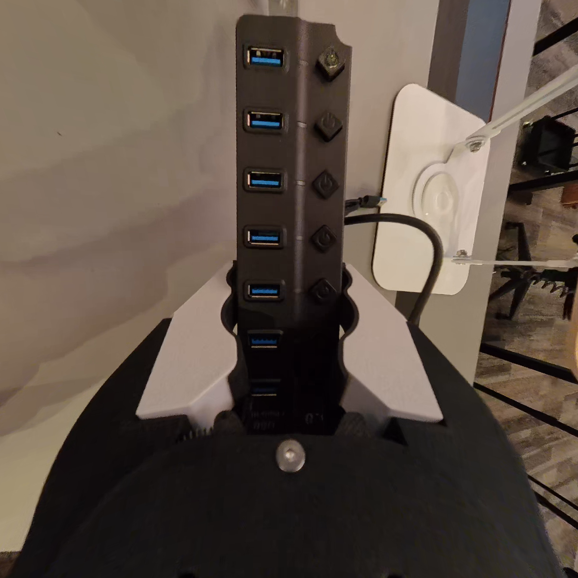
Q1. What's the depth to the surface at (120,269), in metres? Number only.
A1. 0.188

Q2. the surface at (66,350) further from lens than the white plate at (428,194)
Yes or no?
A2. no

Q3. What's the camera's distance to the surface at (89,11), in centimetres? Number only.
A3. 16.3

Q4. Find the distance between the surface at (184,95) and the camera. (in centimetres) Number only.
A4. 19.0

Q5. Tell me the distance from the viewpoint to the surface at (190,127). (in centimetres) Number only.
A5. 19.4

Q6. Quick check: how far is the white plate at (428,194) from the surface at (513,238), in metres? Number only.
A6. 1.993

